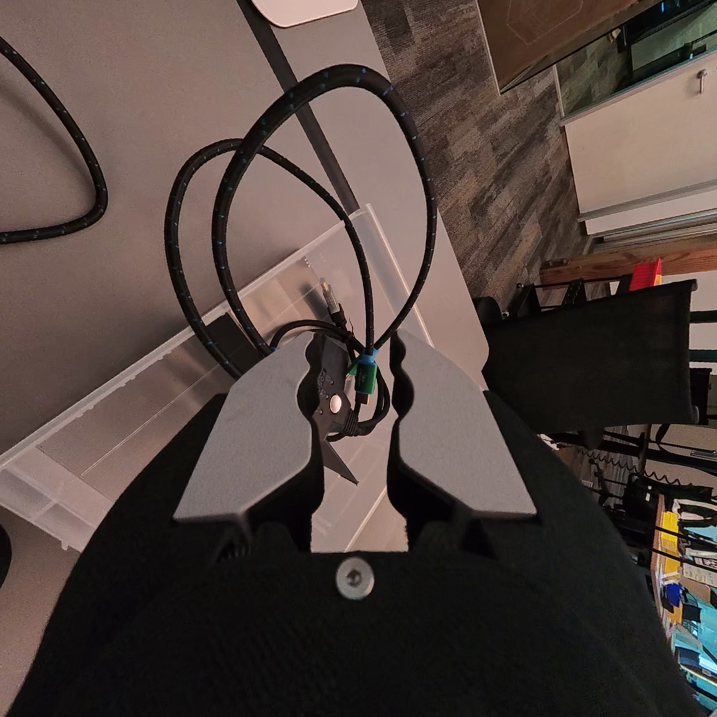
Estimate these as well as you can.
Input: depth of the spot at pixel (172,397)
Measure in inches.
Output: The spot at pixel (172,397) sits about 10.4 inches away.
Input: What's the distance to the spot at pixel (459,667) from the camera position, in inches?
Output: Approximately 1.6 inches.
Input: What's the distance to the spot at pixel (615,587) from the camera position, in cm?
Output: 5.2 centimeters or so.
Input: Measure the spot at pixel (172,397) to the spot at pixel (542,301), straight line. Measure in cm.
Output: Roughly 309.9 centimeters in a straight line.
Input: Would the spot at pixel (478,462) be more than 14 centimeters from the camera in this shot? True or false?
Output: False.
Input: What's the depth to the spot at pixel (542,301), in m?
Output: Maybe 2.768 meters.
